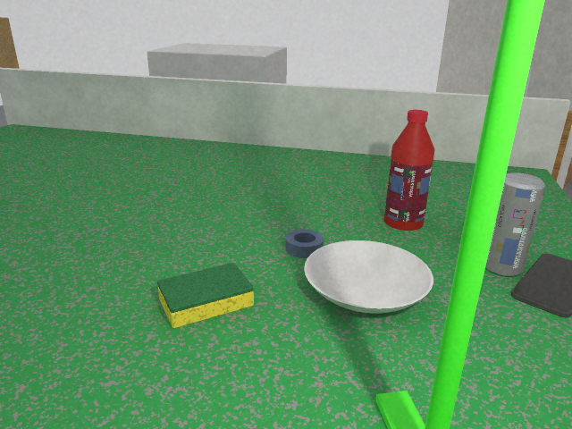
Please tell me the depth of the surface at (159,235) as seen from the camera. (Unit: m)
0.744 m
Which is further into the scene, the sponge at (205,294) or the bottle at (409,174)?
The bottle
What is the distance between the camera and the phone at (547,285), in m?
0.616 m
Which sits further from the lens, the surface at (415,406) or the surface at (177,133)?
The surface at (177,133)
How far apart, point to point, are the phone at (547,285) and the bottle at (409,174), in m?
0.242 m
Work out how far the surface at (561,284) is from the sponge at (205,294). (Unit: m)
0.456 m
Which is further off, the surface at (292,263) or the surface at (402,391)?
The surface at (292,263)
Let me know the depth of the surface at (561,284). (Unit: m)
0.619 m
